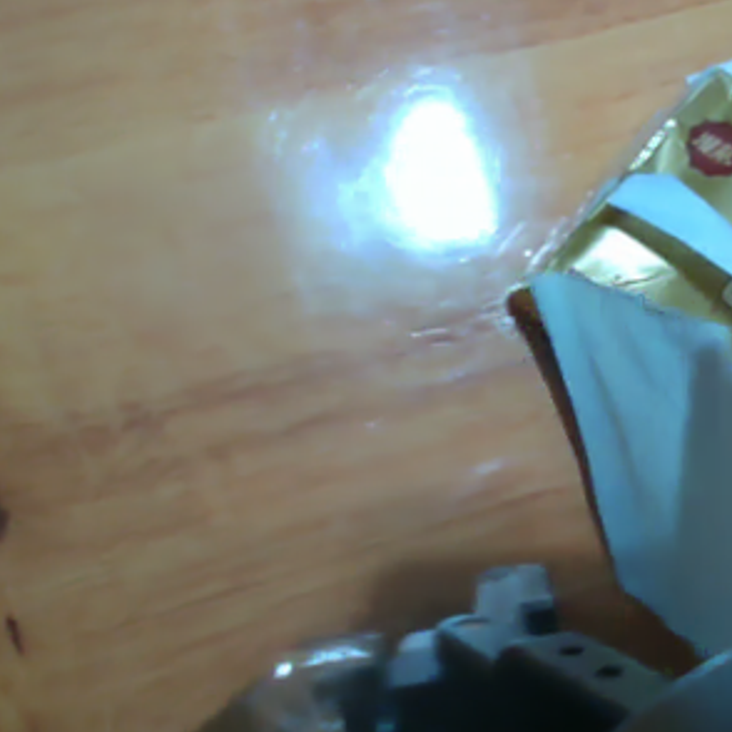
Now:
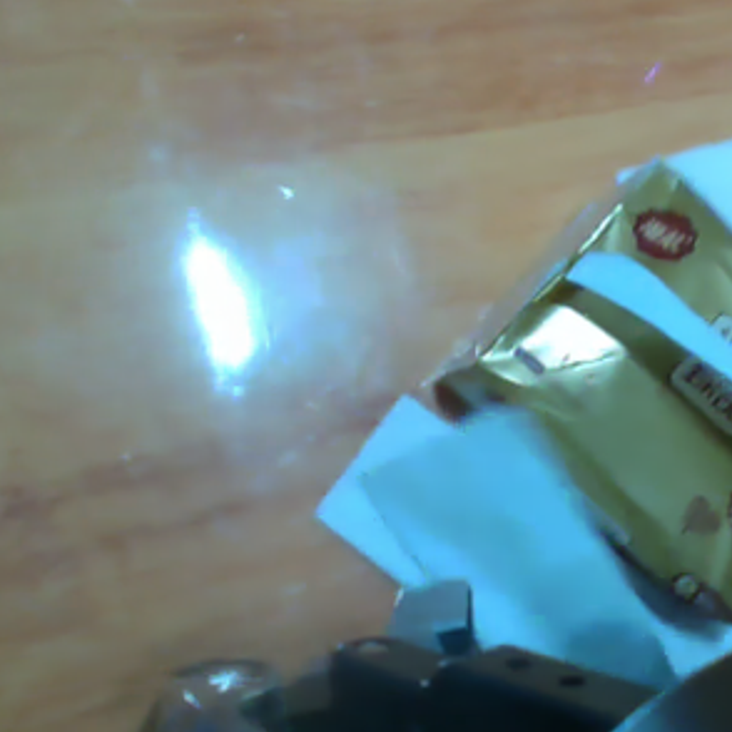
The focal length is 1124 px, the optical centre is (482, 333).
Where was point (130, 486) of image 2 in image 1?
[230, 399]
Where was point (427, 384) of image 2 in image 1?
[501, 300]
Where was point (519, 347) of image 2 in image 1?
[571, 268]
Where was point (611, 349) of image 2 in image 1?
[661, 269]
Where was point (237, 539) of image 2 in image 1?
[327, 445]
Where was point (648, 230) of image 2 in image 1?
[702, 144]
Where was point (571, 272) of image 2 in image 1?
[614, 196]
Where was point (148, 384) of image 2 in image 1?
[240, 306]
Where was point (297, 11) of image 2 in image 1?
out of view
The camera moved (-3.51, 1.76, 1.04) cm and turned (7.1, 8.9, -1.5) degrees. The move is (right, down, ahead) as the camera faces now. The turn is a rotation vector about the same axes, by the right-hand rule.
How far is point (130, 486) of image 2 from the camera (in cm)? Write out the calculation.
Same point in image 1: (230, 399)
Lens distortion: small
Without the rotation = (230, 399) rotated by (-7.1, -8.9, 1.5) degrees = (29, 538)
Disparity in x = 29 - 130 = -101 px
Pixels from centre = 29 - 482 = -453 px
Depth = (focal length * move right - pixels from centre * move ahead) / disparity = (1124 * (-3.51) - (-453) * 1.04) / (-101) = (-3945.24 - (-471.12)) / (-101) = -3474.12 / (-101) = 34.4 cm
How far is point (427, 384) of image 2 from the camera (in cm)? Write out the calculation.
Same point in image 1: (501, 300)
Lens distortion: small
Without the rotation = (501, 300) rotated by (-7.1, -8.9, 1.5) degrees = (324, 438)
Disparity in x = 324 - 427 = -103 px
Pixels from centre = 324 - 482 = -158 px
Depth = (focal length * move right - pixels from centre * move ahead) / disparity = (1124 * (-3.51) - (-158) * 1.04) / (-103) = (-3945.24 - (-164.32)) / (-103) = -3780.92 / (-103) = 36.7 cm
